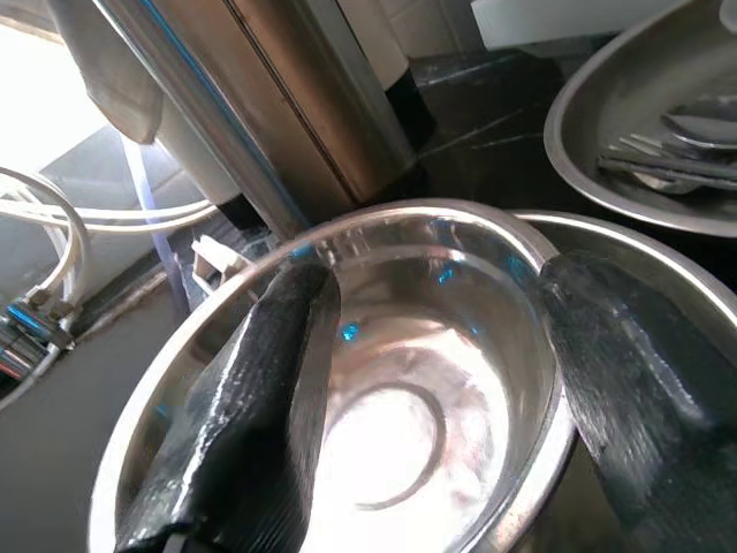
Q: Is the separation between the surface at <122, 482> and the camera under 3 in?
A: Nope.
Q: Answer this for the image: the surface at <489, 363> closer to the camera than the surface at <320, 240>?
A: Yep.
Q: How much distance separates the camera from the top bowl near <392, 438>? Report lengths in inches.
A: ~6.0 in.
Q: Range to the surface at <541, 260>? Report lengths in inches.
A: ~4.9 in.
